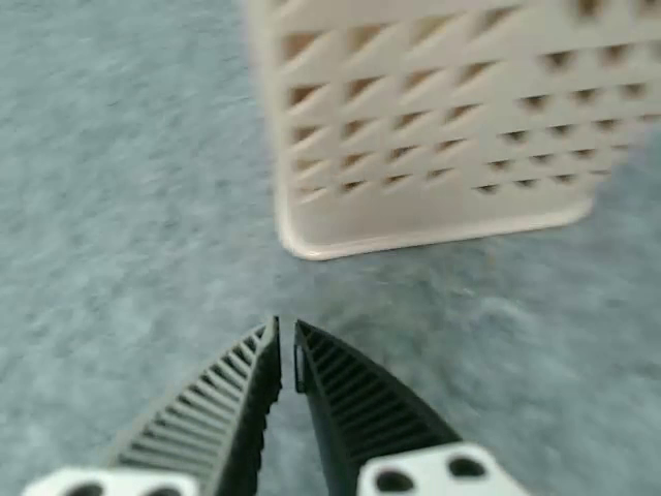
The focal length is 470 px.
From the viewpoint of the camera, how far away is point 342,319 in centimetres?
18.0

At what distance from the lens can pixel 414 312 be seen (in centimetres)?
17.9

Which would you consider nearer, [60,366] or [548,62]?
[548,62]

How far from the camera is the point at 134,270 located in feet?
0.640

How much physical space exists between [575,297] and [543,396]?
0.040 meters

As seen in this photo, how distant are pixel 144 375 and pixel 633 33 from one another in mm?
186

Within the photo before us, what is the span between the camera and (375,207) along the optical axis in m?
0.175

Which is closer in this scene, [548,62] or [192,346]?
[548,62]

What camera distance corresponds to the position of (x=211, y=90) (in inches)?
9.41

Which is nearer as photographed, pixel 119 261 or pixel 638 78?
pixel 638 78

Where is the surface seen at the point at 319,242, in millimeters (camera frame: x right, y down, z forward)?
(-1, -1, 191)

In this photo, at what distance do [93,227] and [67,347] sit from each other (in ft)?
0.173

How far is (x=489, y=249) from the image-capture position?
0.187 metres

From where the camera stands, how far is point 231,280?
0.629ft

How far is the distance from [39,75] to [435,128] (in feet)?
0.744

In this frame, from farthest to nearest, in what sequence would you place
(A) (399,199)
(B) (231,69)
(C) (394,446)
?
(B) (231,69), (A) (399,199), (C) (394,446)

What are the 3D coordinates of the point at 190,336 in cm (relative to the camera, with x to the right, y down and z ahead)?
(-5.1, 3.5, 18.2)

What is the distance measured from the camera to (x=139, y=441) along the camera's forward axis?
0.270 ft

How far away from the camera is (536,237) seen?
0.616 feet

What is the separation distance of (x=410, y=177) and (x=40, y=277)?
0.508ft

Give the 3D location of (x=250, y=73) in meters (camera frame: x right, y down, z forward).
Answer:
(-0.037, -0.088, 0.243)

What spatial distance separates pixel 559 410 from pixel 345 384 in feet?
0.345

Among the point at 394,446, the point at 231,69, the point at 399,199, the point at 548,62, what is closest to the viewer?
the point at 394,446
